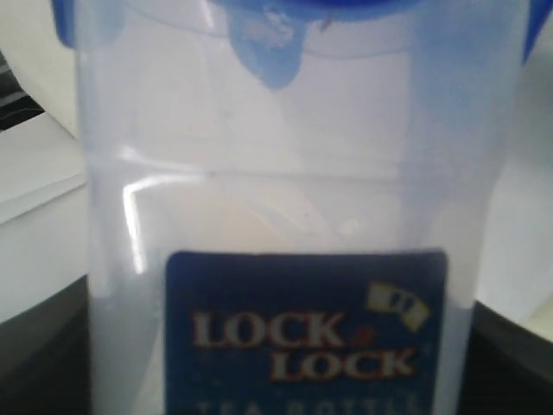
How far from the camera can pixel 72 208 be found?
0.572 metres

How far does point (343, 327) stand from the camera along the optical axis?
0.071m

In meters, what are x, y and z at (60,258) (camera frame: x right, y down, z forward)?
(-0.261, 0.085, 0.521)

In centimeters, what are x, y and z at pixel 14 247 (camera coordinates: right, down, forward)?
(-31.8, 7.3, 52.5)

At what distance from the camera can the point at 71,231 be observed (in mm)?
548

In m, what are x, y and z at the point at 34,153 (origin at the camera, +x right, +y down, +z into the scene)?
(-0.356, -0.051, 0.635)

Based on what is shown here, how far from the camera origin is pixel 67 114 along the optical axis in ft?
1.978

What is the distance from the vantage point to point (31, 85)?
0.660 meters

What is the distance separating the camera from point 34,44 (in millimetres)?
520

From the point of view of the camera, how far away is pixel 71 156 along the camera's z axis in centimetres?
63.8

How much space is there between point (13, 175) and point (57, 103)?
0.389 ft

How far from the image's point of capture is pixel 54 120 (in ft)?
2.270

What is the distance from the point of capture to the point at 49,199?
580 millimetres
